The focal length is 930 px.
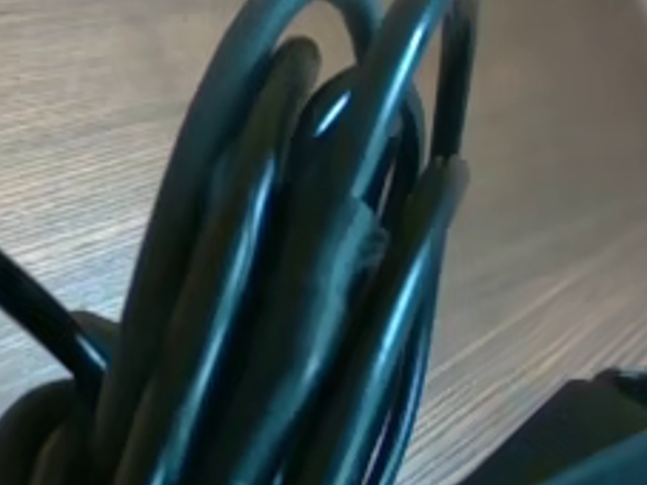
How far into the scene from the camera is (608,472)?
7.13 inches

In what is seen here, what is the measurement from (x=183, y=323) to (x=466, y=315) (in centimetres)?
46.7

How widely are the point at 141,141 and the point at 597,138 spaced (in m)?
0.427

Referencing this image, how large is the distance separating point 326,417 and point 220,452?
0.043 feet

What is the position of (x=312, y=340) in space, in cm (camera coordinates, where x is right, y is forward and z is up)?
(-0.2, 10.1, -1.0)

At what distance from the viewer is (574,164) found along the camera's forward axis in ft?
2.299

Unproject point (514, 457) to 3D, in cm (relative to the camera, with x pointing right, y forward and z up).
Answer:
(3.3, 17.7, -3.9)

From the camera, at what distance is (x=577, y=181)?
2.284 feet

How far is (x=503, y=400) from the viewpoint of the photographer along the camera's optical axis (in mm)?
552

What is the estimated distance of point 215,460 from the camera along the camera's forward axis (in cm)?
9.3

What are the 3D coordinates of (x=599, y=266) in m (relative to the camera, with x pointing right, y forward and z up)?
(0.180, 0.680, -0.016)

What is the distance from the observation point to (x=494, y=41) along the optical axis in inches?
26.74

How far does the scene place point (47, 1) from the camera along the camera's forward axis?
40.1 cm

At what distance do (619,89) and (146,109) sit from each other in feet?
1.589

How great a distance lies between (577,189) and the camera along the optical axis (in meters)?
0.693

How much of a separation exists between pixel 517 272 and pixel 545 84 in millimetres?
174

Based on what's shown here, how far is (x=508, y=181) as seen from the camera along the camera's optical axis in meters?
0.631
